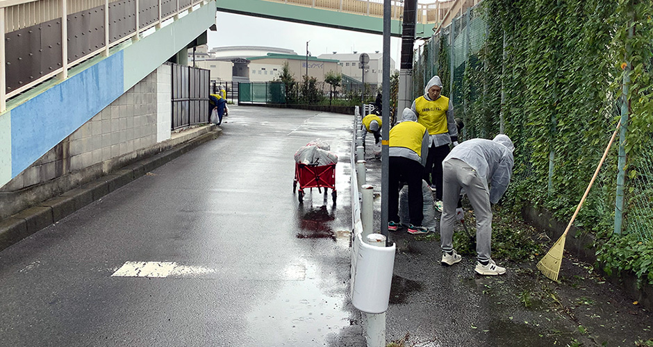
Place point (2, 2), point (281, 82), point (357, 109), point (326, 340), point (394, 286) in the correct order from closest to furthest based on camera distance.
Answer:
point (326, 340) < point (394, 286) < point (2, 2) < point (357, 109) < point (281, 82)

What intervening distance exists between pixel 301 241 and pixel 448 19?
850 inches

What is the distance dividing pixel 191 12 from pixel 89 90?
26.7ft

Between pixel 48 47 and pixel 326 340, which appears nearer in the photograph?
pixel 326 340

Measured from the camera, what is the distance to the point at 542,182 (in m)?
7.41

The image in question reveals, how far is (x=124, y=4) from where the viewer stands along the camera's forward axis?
11.4 meters

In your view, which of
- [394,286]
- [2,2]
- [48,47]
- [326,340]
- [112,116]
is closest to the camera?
[326,340]

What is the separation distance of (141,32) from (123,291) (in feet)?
27.4

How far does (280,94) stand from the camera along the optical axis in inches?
1638

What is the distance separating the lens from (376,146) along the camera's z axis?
14844 mm

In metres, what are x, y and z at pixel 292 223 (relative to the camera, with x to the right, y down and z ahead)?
(-0.46, 0.68, 8.16)

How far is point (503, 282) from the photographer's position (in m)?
5.77

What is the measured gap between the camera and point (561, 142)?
6809 mm

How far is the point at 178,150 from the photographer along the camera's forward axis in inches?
557

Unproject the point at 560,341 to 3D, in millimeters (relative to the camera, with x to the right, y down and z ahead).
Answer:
(1712, 1228, 4457)

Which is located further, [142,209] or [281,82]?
[281,82]

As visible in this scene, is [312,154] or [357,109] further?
[357,109]

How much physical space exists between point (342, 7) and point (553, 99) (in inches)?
1094

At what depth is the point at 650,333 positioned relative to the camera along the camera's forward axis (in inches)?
178

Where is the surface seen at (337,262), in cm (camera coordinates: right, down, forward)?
(12, 95, 645)

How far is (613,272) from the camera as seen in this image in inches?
216

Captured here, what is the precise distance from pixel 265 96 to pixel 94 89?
113 feet

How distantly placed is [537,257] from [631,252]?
1.41 meters
